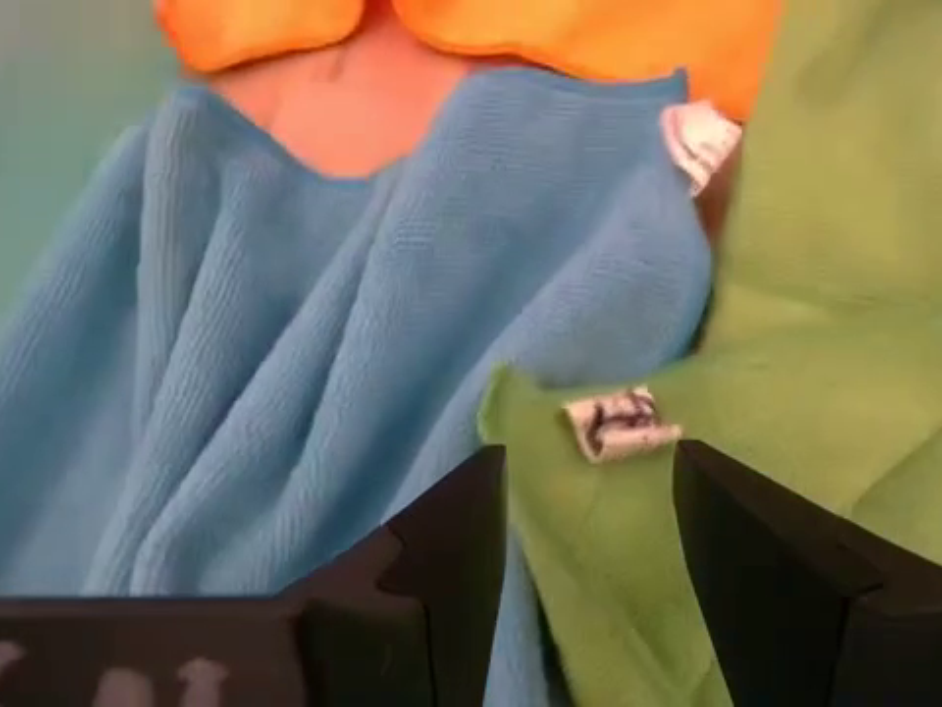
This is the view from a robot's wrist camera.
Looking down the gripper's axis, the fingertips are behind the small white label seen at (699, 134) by 0.095 meters.
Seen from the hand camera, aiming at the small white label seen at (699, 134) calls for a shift up.
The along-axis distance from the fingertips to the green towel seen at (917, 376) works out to 0.049 meters.
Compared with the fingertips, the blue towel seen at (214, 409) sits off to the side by 0.087 meters left.
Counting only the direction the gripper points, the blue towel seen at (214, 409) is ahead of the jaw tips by 0.045 meters.
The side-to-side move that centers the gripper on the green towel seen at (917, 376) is 0.086 meters right.
